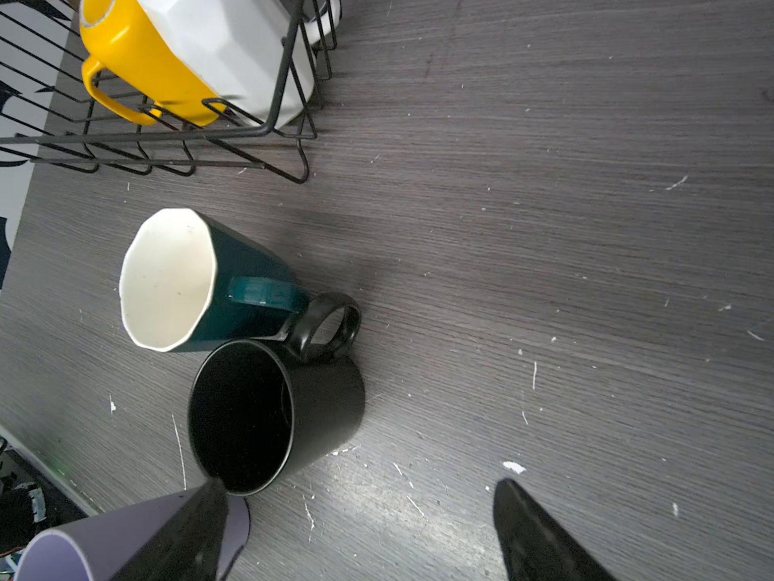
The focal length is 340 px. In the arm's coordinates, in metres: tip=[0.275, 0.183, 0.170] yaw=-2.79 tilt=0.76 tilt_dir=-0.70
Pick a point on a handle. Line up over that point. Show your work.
Handle: pixel (92, 65)
Where the gripper would land: (463, 418)
Offset right in the image ≈ -0.258 m
Offset up in the image ≈ 0.253 m
Image right, in the arm's axes = (cos(yaw), sin(yaw)) = (cos(-2.79), sin(-2.79)) = (-0.939, -0.344)
Image up, in the arm's axes = (-sin(yaw), cos(yaw)) = (0.344, -0.939)
Move = offset right × image right + offset up × image up = -0.258 × (-0.939, -0.344) + 0.253 × (0.344, -0.939) = (0.329, -0.149) m
New position = tip + move = (0.275, 0.183) + (0.329, -0.149) = (0.604, 0.034) m
Distance to move = √(0.329² + (-0.149)²) = 0.361 m
Lined up before the move (within 0.02 m)? 0.361 ≥ 0.02, so no
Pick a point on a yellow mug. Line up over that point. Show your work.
Yellow mug: pixel (126, 47)
Where the gripper would land: (463, 418)
Offset right in the image ≈ -0.204 m
Offset up in the image ≈ 0.244 m
Image right, in the arm's axes = (cos(yaw), sin(yaw)) = (cos(-2.79), sin(-2.79)) = (-0.939, -0.344)
Image up, in the arm's axes = (-sin(yaw), cos(yaw)) = (0.344, -0.939)
Move = offset right × image right + offset up × image up = -0.204 × (-0.939, -0.344) + 0.244 × (0.344, -0.939) = (0.275, -0.159) m
New position = tip + move = (0.275, 0.183) + (0.275, -0.159) = (0.550, 0.024) m
Distance to move = √(0.275² + (-0.159)²) = 0.318 m
Lined up before the move (within 0.02 m)? 0.318 ≥ 0.02, so no
